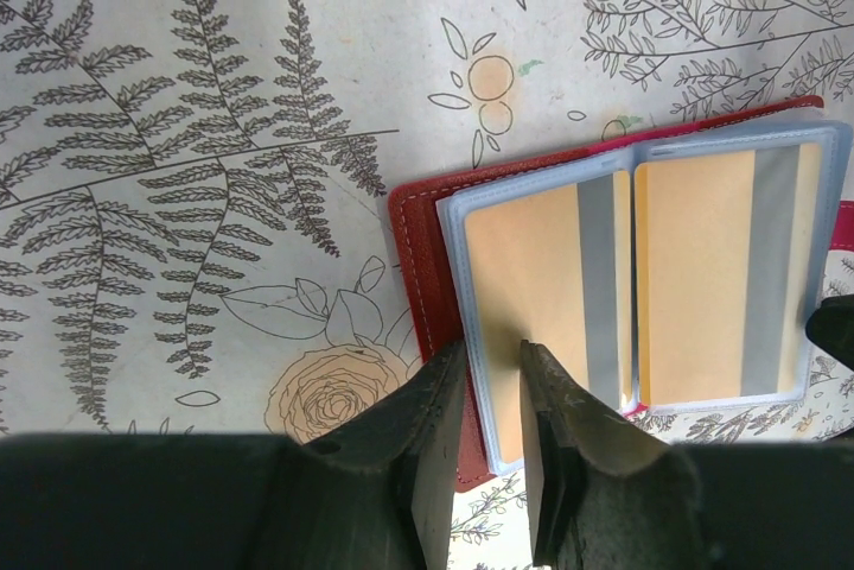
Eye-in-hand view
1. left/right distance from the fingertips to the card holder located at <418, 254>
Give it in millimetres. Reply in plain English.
Relative to the jaws, the side-to-side position of the card holder located at <418, 254> is 20 millimetres to the left.
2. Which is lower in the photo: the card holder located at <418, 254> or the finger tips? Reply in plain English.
In the photo, the finger tips appear lower than the card holder located at <418, 254>.
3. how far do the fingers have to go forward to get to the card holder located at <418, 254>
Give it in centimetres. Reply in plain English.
The approach depth from the fingertips to the card holder located at <418, 254> is about 1.3 centimetres.
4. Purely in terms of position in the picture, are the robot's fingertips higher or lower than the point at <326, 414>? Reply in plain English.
In the picture, the robot's fingertips appear higher than the point at <326, 414>.
